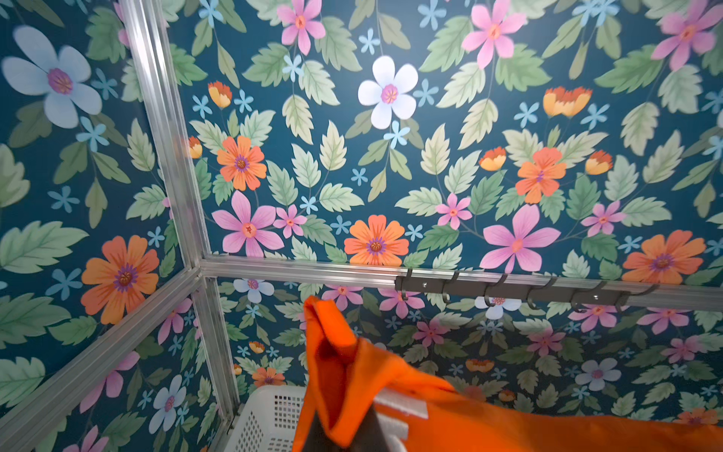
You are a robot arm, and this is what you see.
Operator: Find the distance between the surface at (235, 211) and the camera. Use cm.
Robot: 47.9cm
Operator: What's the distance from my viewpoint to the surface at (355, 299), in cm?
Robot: 53.7cm
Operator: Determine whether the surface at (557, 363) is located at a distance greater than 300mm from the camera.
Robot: yep
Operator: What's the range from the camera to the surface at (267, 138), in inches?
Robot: 16.5in
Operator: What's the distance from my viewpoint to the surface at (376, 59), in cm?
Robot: 35.9cm
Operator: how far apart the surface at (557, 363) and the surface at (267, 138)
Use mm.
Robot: 739mm
